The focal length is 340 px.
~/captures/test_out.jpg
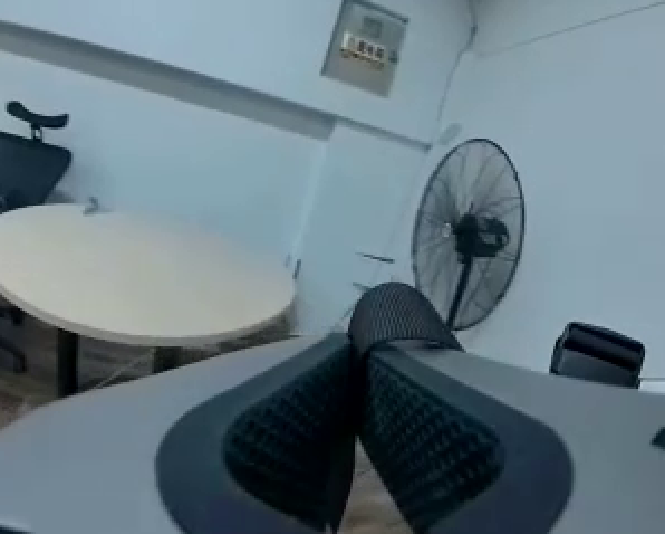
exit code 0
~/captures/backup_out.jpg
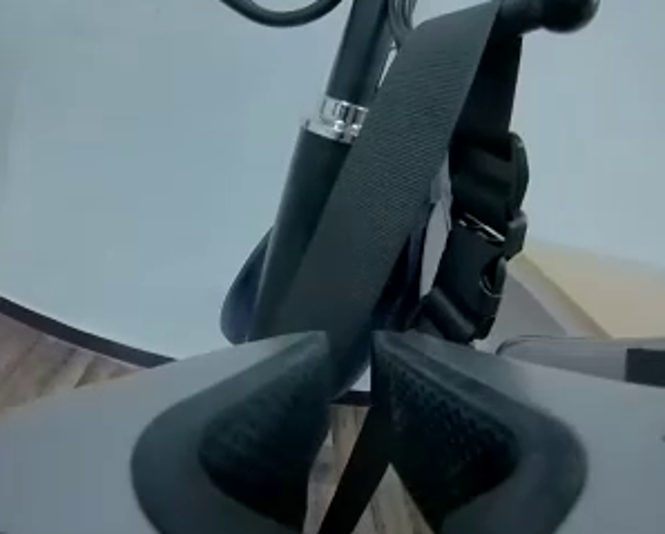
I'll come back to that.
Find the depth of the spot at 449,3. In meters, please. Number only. 0.58
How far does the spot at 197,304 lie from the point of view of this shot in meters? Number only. 0.99
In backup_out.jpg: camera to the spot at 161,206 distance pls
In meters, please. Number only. 0.82
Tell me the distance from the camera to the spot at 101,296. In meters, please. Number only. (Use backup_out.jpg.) 0.97
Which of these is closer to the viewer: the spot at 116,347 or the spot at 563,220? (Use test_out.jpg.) spot at 563,220
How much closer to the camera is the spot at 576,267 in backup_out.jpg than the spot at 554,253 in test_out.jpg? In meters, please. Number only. 0.55
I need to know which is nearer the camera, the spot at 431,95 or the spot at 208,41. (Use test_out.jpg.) spot at 208,41
